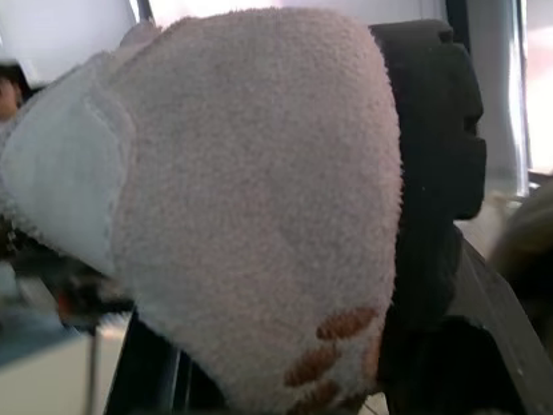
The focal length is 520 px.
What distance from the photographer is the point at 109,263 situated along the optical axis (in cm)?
5.8

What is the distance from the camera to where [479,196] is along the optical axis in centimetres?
6.4

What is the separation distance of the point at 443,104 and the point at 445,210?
13 millimetres

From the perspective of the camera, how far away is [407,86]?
2.44 inches

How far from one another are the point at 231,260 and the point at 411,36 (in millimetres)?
36

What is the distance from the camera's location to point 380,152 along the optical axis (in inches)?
2.21

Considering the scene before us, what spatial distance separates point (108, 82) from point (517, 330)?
58 mm

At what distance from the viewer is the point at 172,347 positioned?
0.063 meters

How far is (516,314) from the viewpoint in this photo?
0.066m

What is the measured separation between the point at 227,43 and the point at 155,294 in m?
0.029

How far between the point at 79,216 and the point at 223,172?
0.064 feet

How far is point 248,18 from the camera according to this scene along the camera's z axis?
61 millimetres

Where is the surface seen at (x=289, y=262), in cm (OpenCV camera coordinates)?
(0.1, 0.6, 5.6)

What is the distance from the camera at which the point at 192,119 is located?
0.057 meters

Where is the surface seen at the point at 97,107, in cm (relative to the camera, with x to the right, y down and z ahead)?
(-2.1, -1.2, 6.0)

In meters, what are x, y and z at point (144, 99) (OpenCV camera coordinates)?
(-0.015, -0.013, 0.059)

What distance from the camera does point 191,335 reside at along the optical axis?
57 millimetres

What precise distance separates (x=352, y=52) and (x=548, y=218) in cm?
12.8
